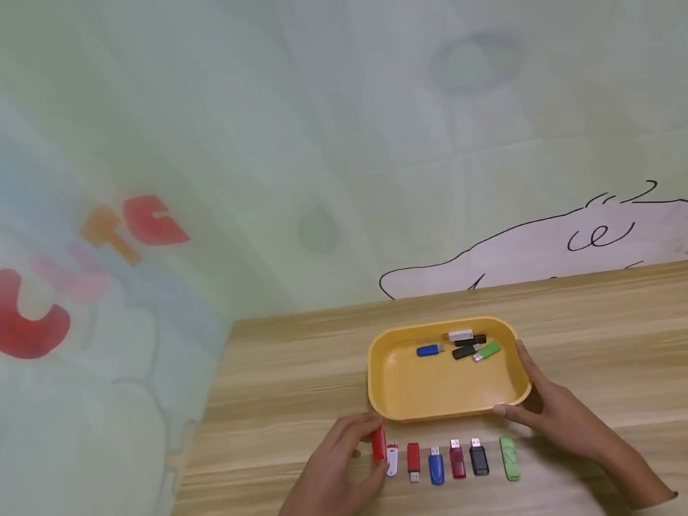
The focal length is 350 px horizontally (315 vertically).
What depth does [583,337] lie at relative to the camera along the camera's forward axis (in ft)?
1.779

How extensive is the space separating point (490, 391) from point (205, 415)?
471mm

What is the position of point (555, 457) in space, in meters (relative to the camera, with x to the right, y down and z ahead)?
(0.290, 0.306, 0.444)

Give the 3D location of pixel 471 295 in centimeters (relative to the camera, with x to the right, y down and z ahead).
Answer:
(25.4, 8.4, 67.0)

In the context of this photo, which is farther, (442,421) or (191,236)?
(191,236)

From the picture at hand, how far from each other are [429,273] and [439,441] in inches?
12.07

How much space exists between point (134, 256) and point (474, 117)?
1.679ft

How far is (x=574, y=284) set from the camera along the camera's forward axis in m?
0.615

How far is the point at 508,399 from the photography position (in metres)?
0.514

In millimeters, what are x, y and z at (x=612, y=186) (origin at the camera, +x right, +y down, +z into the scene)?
(414, -124, 487)

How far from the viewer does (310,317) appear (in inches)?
28.03

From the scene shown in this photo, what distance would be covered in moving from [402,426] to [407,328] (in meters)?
0.171

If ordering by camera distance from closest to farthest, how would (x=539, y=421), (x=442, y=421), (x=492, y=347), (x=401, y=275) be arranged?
(x=539, y=421), (x=442, y=421), (x=492, y=347), (x=401, y=275)

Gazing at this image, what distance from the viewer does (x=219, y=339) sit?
70.6cm

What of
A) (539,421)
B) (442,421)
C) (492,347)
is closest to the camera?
(539,421)

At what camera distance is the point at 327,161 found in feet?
1.594

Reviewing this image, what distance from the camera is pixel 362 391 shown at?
59.1 centimetres

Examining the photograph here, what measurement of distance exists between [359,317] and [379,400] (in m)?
0.194

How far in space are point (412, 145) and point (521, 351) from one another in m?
0.370

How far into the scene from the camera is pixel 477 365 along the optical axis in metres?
0.567

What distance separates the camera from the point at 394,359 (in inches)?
24.13

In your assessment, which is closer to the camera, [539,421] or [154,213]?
[539,421]

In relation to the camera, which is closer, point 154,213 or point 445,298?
point 154,213
